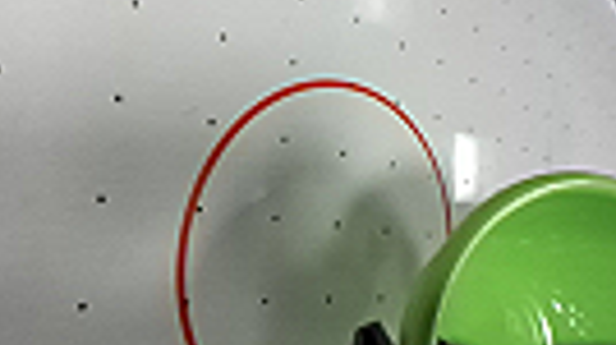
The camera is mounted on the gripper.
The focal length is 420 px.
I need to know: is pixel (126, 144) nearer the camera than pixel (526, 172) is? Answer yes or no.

yes

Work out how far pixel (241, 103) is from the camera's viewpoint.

~12.9cm

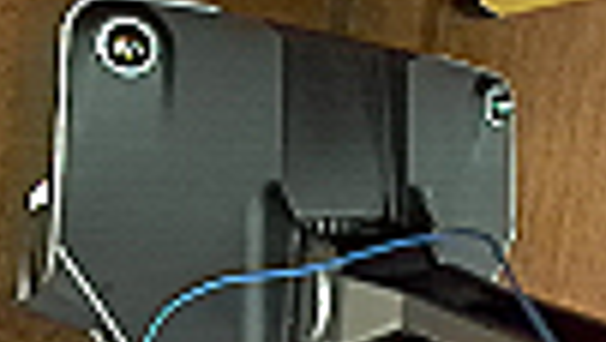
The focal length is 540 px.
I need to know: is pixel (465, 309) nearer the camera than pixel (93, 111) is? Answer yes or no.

yes

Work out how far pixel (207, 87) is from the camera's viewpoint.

~59.5cm

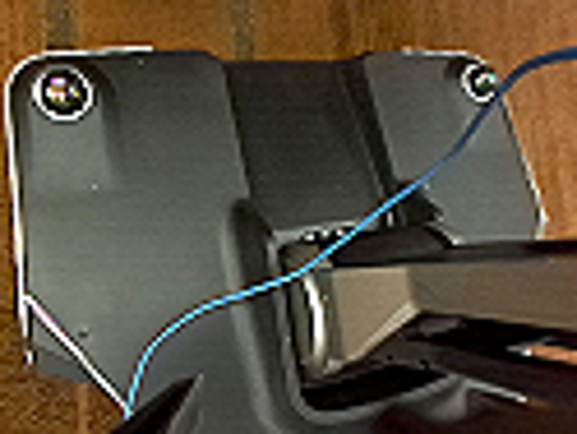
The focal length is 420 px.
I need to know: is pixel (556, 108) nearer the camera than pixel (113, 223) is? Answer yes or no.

no

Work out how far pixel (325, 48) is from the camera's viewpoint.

~85.9cm

